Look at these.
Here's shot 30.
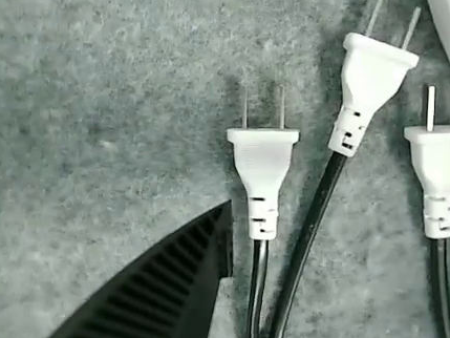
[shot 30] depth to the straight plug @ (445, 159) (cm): 15
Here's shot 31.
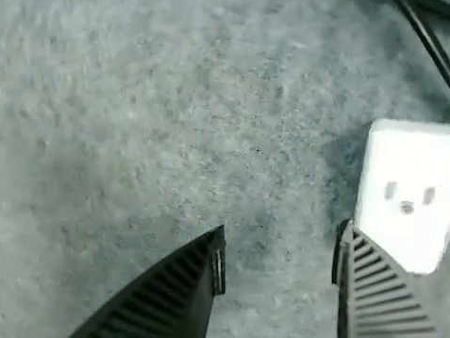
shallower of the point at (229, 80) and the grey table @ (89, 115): point at (229, 80)
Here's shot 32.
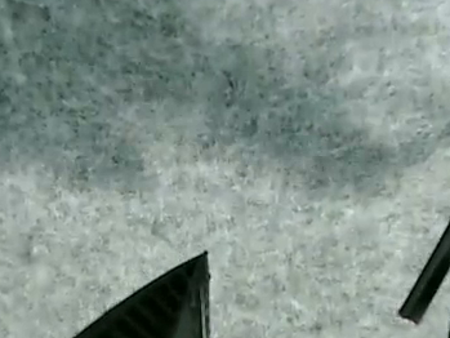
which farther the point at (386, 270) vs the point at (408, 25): point at (386, 270)
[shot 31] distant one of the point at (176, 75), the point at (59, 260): point at (59, 260)
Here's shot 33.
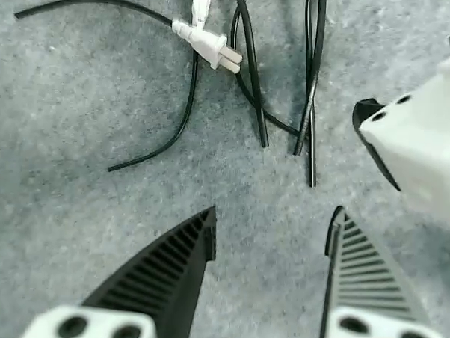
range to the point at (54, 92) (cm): 25
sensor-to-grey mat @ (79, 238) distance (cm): 26
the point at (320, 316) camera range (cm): 26
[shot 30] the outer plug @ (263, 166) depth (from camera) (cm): 16
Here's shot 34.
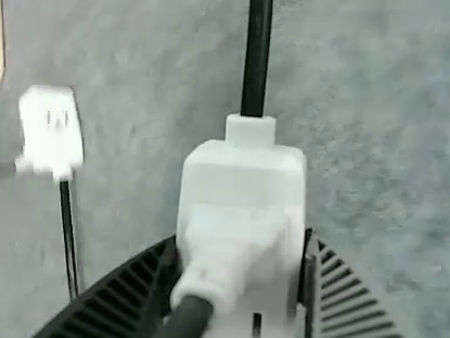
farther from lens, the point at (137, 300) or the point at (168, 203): point at (168, 203)
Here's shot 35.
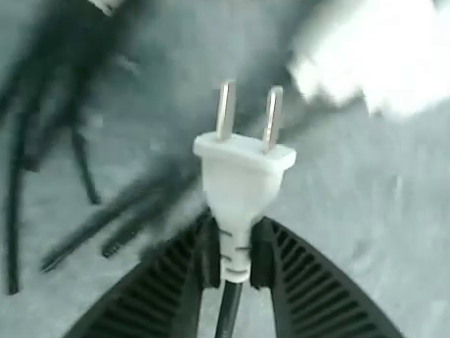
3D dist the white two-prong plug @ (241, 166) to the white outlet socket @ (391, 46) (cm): 8
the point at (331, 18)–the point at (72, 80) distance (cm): 11
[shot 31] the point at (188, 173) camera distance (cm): 19
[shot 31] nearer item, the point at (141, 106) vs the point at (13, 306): point at (141, 106)
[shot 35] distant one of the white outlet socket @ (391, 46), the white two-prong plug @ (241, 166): white outlet socket
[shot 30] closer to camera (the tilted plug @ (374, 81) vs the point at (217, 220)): point at (217, 220)
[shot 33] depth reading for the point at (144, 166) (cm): 25
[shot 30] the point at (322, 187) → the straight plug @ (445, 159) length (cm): 4
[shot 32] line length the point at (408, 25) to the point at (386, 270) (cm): 6
